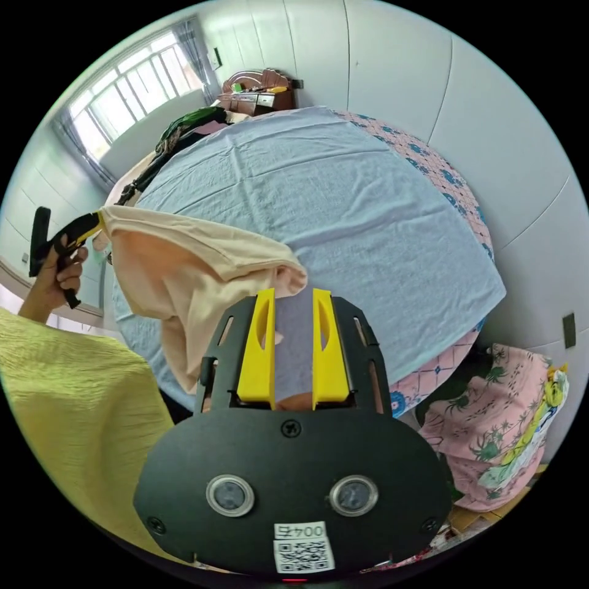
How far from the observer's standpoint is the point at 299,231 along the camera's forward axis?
35.3cm

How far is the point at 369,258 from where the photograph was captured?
326 mm

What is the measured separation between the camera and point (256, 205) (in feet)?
1.29

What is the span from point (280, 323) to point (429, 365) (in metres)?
0.30

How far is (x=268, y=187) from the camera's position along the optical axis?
0.41 metres

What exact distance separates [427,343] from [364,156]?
1.885 feet

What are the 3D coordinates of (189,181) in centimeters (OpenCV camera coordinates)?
(-39.4, -44.1, 47.9)

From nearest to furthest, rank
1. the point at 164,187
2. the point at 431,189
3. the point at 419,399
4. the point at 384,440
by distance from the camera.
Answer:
the point at 384,440
the point at 419,399
the point at 431,189
the point at 164,187

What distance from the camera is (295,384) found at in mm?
273

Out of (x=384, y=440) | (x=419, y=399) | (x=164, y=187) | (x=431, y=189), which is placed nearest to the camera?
(x=384, y=440)

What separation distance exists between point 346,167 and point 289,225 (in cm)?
28.2

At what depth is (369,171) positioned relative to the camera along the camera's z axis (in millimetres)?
398

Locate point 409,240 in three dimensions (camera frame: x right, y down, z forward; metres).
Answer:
(0.259, -0.135, 0.328)

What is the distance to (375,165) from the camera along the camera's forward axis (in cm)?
40.5

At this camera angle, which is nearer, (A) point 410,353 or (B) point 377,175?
(A) point 410,353

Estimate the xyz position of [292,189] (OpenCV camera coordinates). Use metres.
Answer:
(-0.007, -0.291, 0.397)

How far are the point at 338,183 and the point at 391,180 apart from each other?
168 millimetres

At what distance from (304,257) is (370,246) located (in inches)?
5.63

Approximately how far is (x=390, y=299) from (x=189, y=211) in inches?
23.08

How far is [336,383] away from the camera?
0.211ft

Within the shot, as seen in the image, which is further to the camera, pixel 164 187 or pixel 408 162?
pixel 164 187

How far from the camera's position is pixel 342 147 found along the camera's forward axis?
44.2cm
